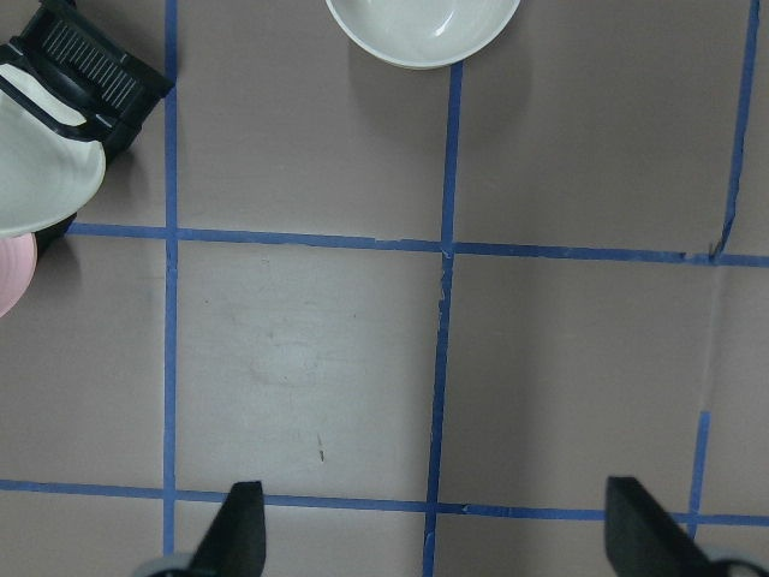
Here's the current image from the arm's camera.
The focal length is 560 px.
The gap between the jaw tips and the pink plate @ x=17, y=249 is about 45 centimetres.
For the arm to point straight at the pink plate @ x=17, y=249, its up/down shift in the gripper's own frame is 6 centimetres up.
